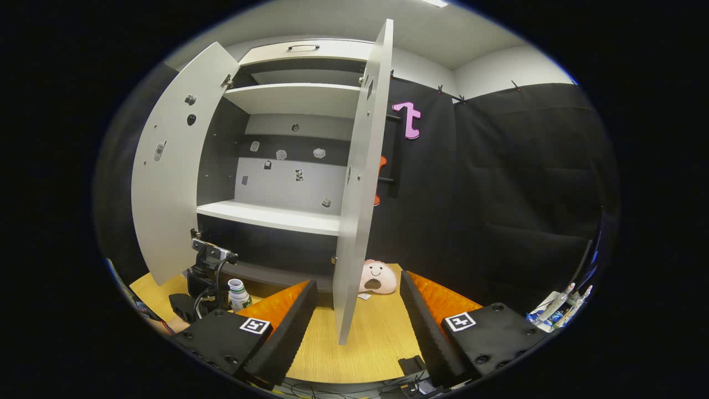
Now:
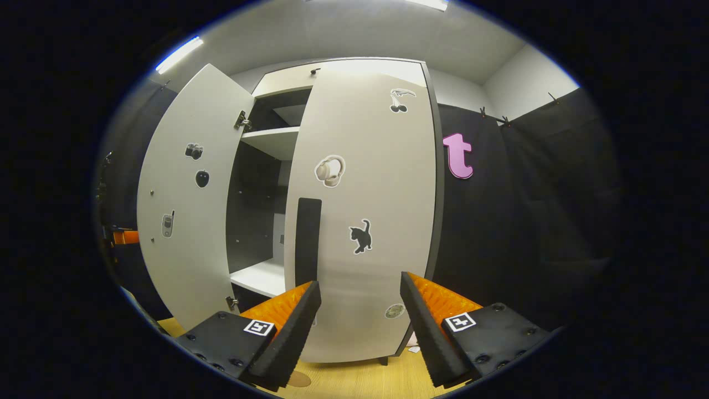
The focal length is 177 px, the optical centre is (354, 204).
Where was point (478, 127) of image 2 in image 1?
[432, 100]
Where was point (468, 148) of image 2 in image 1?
[417, 115]
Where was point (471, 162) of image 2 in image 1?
[419, 126]
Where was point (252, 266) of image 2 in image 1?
[215, 202]
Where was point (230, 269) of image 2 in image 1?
[197, 201]
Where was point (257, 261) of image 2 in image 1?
[220, 200]
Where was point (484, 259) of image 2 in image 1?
[427, 213]
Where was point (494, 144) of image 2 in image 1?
[444, 115]
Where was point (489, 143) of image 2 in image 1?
[440, 113]
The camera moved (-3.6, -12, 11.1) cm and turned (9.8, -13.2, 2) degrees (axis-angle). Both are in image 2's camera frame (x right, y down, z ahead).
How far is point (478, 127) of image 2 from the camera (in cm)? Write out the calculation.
Same point in image 1: (432, 100)
Lens distortion: too large to triangulate
Estimated depth ≈ 69.5 cm
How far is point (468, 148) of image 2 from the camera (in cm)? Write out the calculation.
Same point in image 1: (417, 115)
Lens distortion: too large to triangulate
Estimated depth ≈ 69.1 cm
